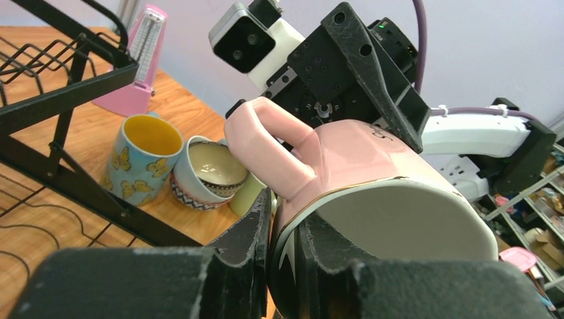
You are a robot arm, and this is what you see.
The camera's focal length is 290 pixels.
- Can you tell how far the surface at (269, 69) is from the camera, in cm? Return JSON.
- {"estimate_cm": 25}
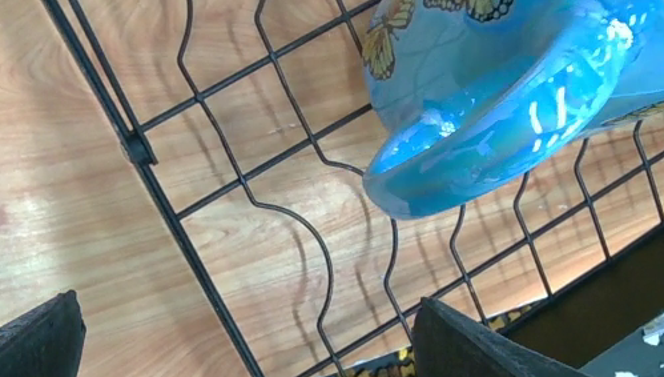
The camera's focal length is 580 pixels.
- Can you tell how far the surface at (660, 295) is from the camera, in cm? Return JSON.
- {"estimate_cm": 26}
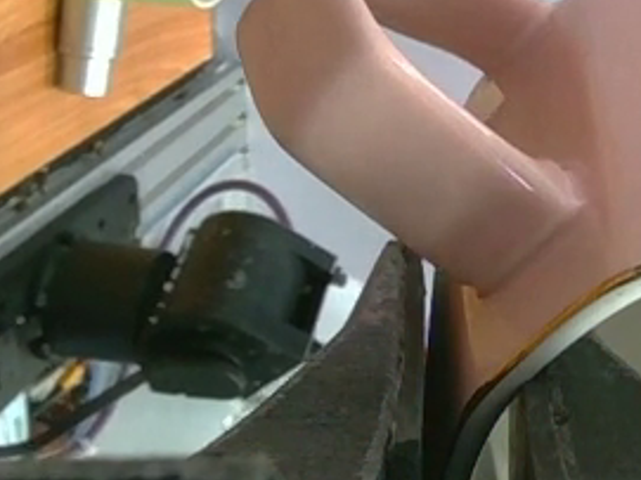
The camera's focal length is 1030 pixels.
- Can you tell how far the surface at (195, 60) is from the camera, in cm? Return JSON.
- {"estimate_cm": 74}
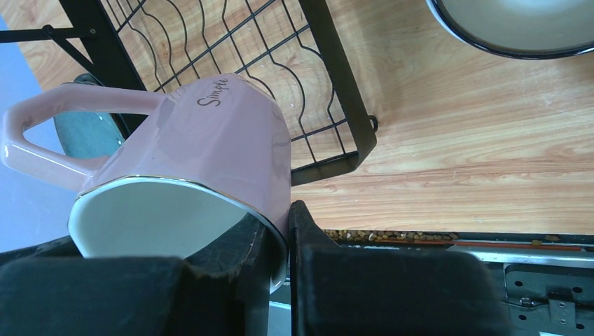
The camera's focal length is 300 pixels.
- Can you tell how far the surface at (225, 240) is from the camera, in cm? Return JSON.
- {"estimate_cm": 9}
